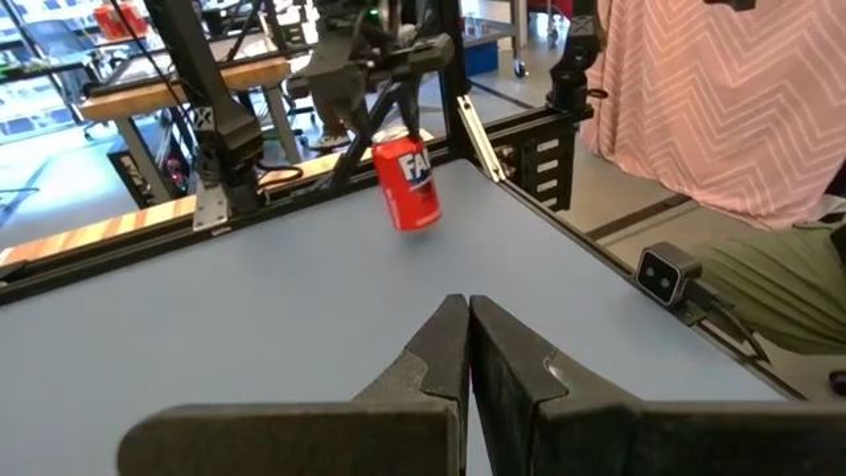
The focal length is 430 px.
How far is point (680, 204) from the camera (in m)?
2.324
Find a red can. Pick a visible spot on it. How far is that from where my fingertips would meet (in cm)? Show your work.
Where the fingertips would meet: at (466, 318), depth ≈ 11.0 cm
Red can: at (401, 158), depth ≈ 48.7 cm
Forward = object depth - fingertip depth = 48.7 - 11.0 = 37.7 cm
Right of the fingertips ≈ -3.9 cm
Down from the fingertips ≈ -11.6 cm
Total distance = √(forward² + right² + down²) = √(37.7² + (-3.9)² + (-11.6)²) = 39.6 cm
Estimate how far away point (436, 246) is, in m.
0.557
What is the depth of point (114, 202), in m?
2.477
